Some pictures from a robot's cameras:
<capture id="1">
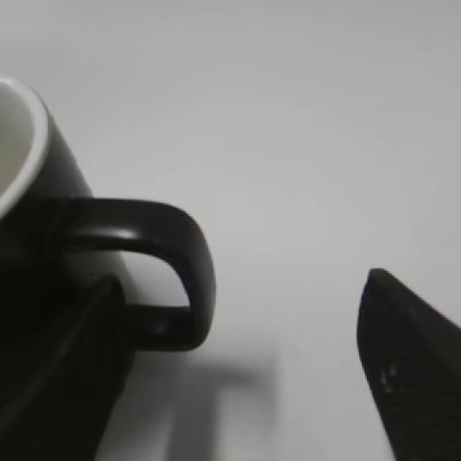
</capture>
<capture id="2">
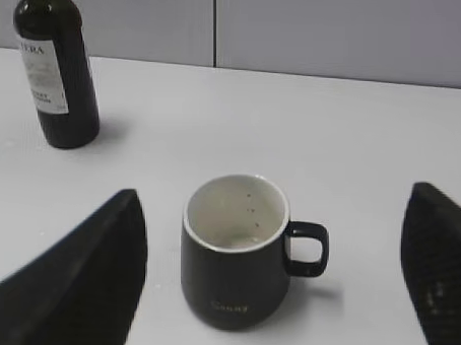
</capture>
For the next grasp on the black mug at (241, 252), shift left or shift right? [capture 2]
Left
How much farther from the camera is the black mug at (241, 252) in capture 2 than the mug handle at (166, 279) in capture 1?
159 mm
